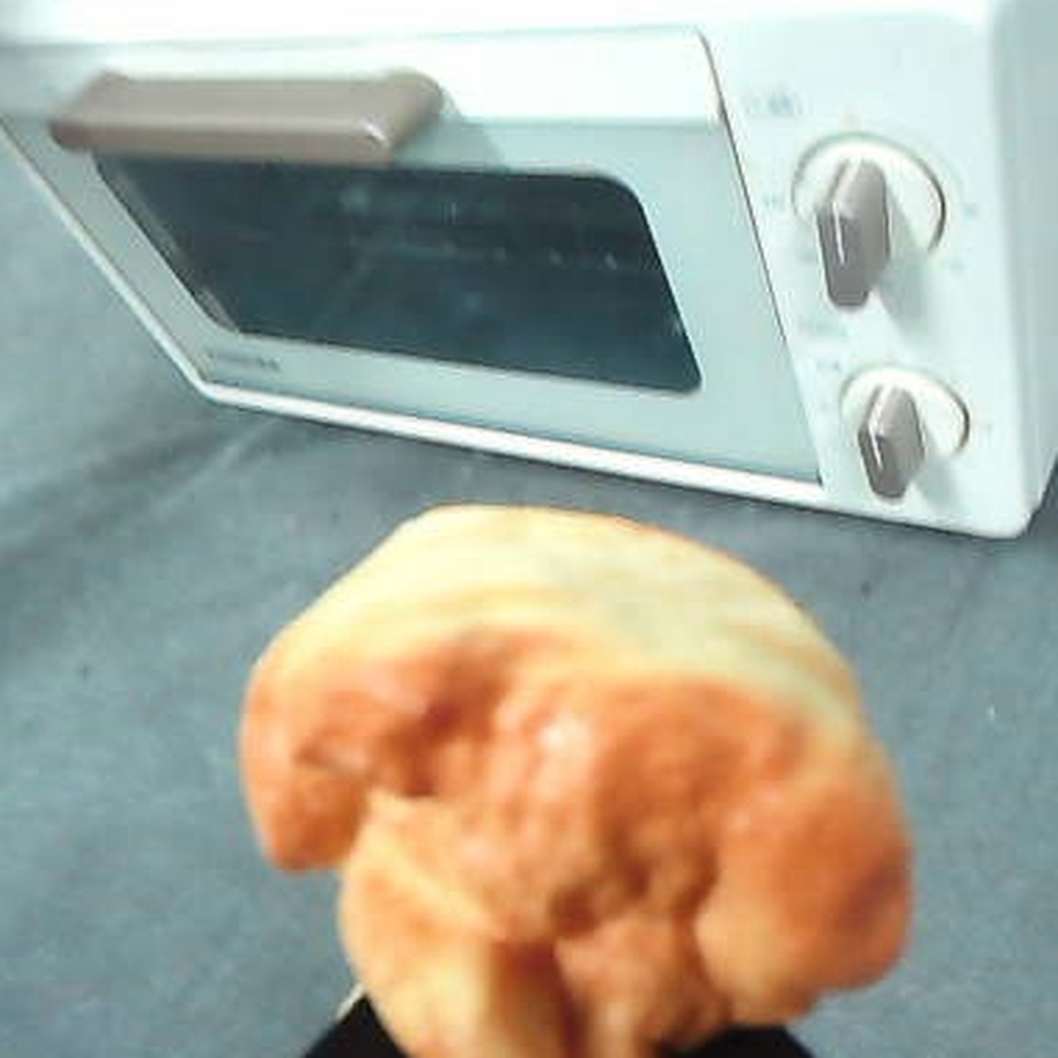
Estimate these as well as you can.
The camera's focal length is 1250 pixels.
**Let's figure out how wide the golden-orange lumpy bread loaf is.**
Something like 43 mm.

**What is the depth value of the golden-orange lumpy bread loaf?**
Depth: 79 mm.

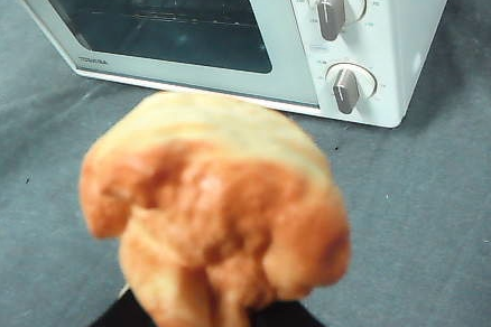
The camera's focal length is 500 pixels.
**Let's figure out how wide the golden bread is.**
Something like 43 mm.

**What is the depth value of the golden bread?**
Depth: 79 mm.

